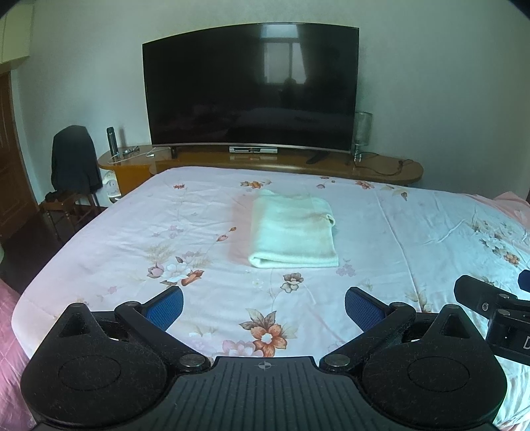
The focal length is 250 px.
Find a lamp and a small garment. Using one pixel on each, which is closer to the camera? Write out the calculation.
Lamp: at (363, 132), depth ~ 126.4 cm
Small garment: at (292, 231), depth ~ 53.5 cm
Comparison: 53.5 < 126.4
Closer: small garment
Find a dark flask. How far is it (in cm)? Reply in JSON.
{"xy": [112, 139], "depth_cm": 148.2}
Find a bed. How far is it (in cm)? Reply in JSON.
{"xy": [414, 232], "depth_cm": 58.4}
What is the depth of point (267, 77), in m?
1.074
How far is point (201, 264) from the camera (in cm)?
48.2
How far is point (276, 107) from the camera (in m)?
1.161
